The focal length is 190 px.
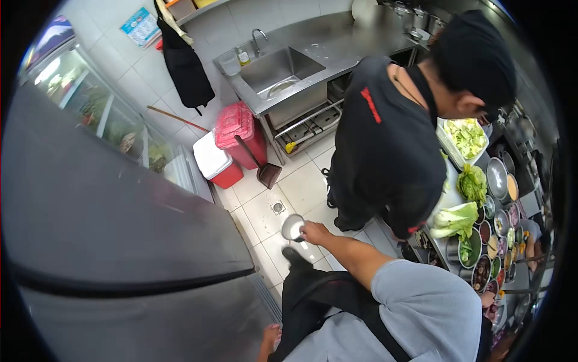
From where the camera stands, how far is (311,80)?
1025mm

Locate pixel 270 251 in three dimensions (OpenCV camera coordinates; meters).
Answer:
(-0.093, 0.538, 1.462)

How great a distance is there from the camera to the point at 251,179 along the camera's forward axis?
1747mm

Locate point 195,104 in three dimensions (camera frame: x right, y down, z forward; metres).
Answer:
(-0.643, -0.609, 1.177)

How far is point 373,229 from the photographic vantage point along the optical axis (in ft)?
4.401

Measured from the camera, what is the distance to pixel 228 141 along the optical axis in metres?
1.247

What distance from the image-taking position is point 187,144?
152.3cm

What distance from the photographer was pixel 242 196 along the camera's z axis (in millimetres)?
1716

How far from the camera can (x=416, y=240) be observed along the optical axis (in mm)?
785

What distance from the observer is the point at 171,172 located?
1197 millimetres

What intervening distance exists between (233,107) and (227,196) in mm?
836

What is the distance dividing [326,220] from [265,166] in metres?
0.748

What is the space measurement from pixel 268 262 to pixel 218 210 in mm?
577

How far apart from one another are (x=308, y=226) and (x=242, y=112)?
3.300 feet

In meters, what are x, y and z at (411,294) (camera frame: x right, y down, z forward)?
(0.188, 0.158, 0.185)

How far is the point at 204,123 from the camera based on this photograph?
147.6 centimetres

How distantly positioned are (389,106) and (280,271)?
1.384m

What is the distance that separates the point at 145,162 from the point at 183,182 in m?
0.357
